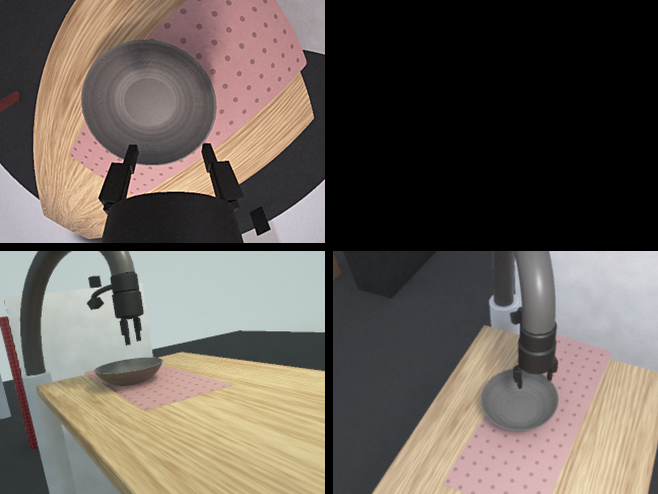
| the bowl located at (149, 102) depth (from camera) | 0.21 metres |
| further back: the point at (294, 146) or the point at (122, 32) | The point at (294, 146) |
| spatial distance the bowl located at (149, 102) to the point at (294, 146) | 1.74 metres |
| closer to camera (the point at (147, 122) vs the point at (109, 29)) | The point at (109, 29) |
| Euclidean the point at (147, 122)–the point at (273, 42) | 0.25 metres |
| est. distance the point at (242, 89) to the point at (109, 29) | 0.22 metres |
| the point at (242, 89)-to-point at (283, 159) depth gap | 0.97 metres |
